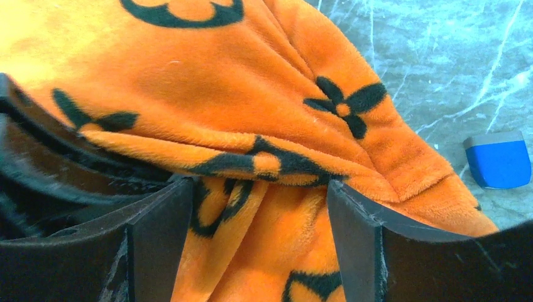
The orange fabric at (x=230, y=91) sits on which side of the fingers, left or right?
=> left
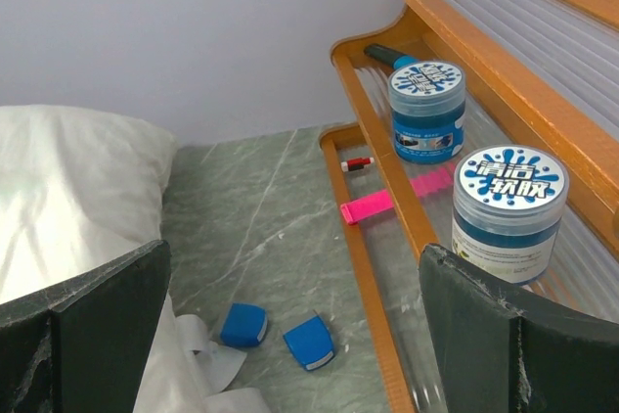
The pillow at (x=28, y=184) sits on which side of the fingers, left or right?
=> left
